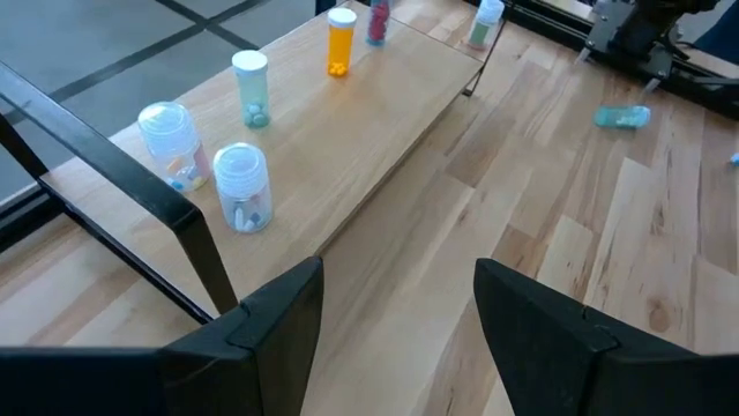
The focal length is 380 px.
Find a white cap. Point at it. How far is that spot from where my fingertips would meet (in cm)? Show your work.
Where the fingertips would meet: at (406, 276), depth ≈ 11.0 cm
White cap: at (249, 59), depth ≈ 28.6 cm
Forward = object depth - fingertip depth = 28.6 - 11.0 = 17.6 cm
Right of the fingertips ≈ -10.4 cm
Down from the fingertips ≈ -13.5 cm
Straight-line distance = √(forward² + right² + down²) = √(17.6² + (-10.4)² + (-13.5)²) = 24.5 cm
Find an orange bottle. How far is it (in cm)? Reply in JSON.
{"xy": [342, 17], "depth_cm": 34.4}
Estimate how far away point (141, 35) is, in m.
1.825
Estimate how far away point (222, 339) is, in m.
0.061
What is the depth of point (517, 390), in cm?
8.3
